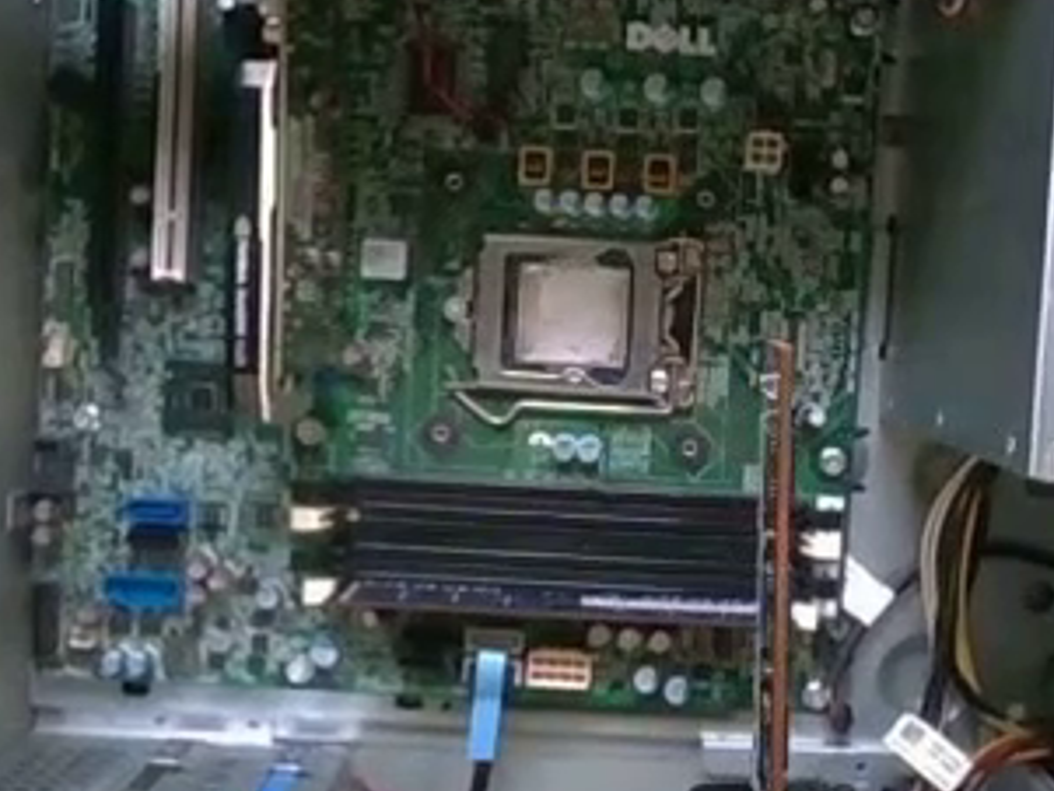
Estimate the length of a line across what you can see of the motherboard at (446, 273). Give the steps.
Physical size: about 24.3 cm
Endpoints: (45, 244), (863, 304)
Apparent size = sqrt((863 - 45)^2 + (304 - 244)^2) = 820 px
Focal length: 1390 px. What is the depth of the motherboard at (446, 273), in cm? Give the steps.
Depth = focal length * physical size / apparent size = 1390 * 24.3 / 820 = 41.2 cm
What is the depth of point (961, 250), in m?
0.343
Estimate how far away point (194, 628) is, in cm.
41.7
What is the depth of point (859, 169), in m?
0.414
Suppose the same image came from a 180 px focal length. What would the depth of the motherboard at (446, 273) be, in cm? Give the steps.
Depth = focal length * physical size / apparent size = 180 * 24.3 / 820 = 5.3 cm
